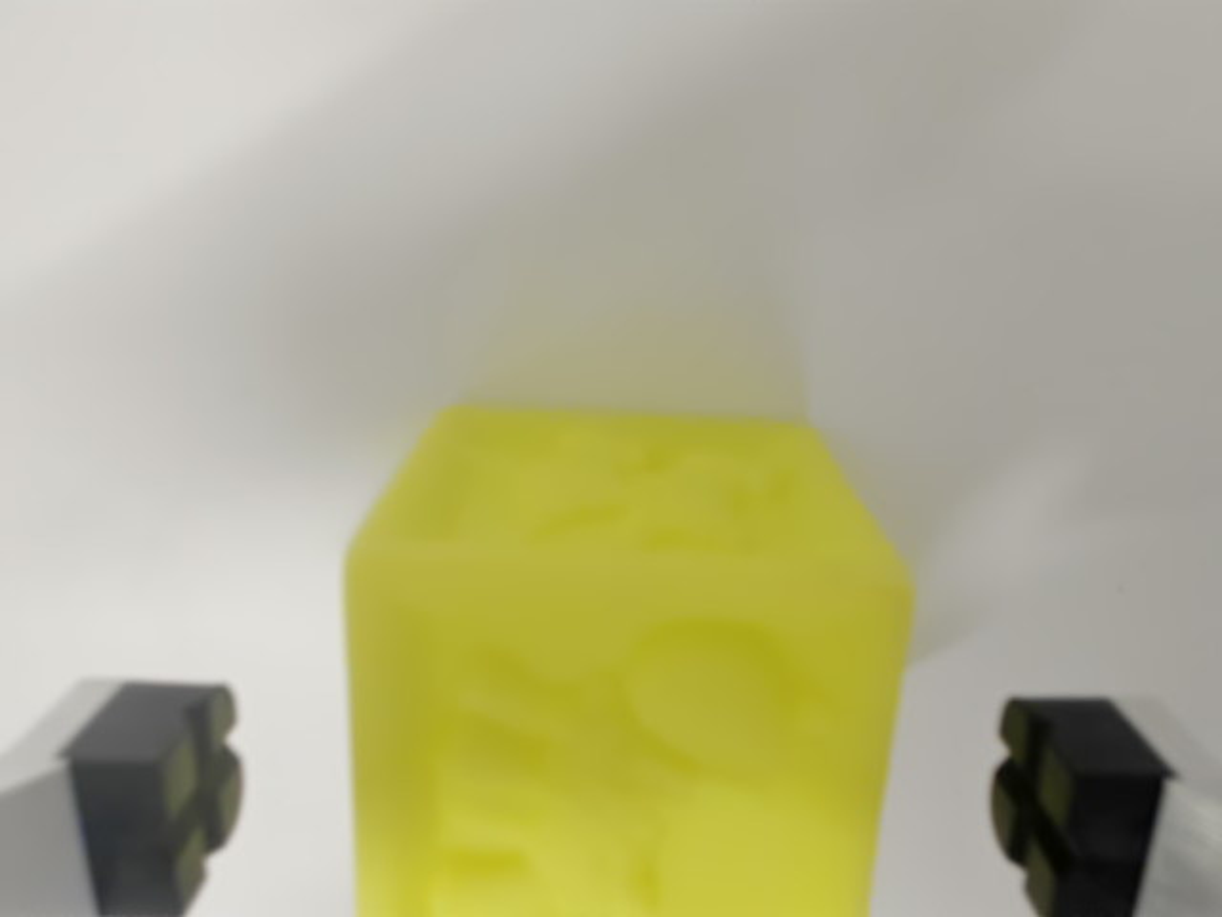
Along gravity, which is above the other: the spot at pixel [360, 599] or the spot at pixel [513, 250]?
spot at pixel [360, 599]

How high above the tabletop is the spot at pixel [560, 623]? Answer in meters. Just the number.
0.048

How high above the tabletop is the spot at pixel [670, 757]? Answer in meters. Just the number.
0.049

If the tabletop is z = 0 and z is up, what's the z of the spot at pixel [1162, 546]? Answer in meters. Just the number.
0.000

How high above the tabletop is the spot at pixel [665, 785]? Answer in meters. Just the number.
0.049

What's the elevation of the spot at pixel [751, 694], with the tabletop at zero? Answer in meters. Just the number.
0.049

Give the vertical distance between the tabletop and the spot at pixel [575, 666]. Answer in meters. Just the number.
0.049

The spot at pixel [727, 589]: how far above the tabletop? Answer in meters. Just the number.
0.048

